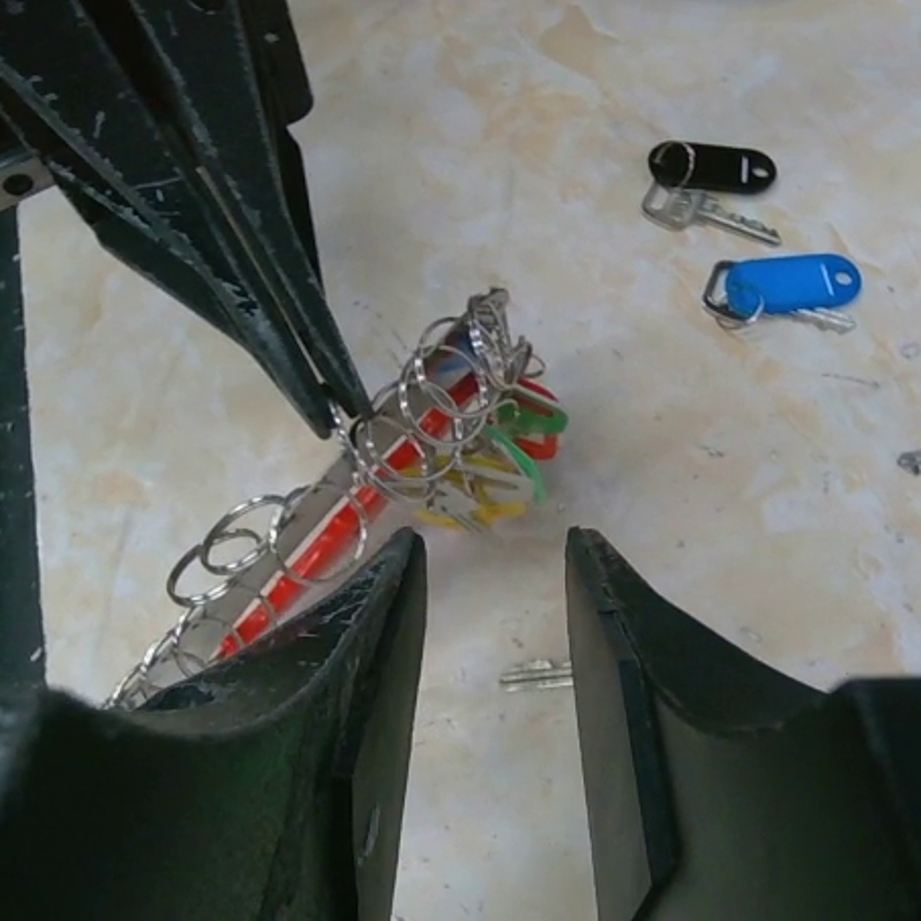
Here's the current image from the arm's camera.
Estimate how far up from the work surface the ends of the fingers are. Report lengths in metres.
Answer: 0.110
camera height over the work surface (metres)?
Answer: 0.255
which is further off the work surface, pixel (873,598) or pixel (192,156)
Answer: pixel (192,156)
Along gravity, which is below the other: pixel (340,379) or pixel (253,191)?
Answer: pixel (340,379)
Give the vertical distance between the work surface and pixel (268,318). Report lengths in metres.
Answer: 0.129
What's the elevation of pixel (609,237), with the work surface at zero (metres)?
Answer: 0.000
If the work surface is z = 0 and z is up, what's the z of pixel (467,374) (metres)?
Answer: 0.098
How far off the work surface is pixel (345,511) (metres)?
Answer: 0.088
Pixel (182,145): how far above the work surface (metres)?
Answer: 0.150
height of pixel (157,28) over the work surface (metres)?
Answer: 0.164
